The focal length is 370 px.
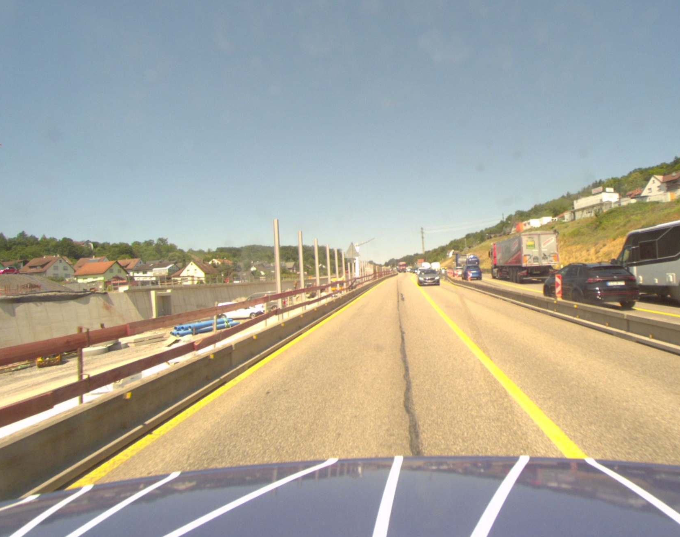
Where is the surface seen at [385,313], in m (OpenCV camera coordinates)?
(1.85, 1.68, 13.76)

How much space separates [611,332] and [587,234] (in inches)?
1760

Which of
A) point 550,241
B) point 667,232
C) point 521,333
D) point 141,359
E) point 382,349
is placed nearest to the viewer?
point 382,349

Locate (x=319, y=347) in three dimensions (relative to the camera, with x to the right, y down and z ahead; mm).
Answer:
(-339, 1744, 8410)

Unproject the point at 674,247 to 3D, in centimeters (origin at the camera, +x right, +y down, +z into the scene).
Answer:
(1018, -64, 972)

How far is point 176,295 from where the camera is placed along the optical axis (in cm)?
5006

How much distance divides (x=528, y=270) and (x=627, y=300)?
16879 millimetres

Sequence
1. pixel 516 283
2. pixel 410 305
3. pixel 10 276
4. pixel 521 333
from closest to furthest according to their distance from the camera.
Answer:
1. pixel 521 333
2. pixel 410 305
3. pixel 516 283
4. pixel 10 276

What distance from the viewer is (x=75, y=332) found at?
35037mm

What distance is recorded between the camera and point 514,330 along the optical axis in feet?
28.6

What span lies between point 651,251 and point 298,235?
19.6 metres

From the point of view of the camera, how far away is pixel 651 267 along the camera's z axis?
1090cm

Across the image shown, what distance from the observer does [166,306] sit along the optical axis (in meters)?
47.9

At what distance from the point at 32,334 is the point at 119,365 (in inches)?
661

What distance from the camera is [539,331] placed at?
834 cm

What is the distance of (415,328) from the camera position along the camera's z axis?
9976 mm

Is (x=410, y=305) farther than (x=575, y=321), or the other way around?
(x=410, y=305)

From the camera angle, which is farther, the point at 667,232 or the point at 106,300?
the point at 106,300

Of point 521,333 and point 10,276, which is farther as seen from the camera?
point 10,276

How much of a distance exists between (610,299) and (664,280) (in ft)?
10.7

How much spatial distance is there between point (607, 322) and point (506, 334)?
2169 millimetres

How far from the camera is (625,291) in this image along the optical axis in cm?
887

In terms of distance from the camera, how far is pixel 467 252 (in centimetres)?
5832
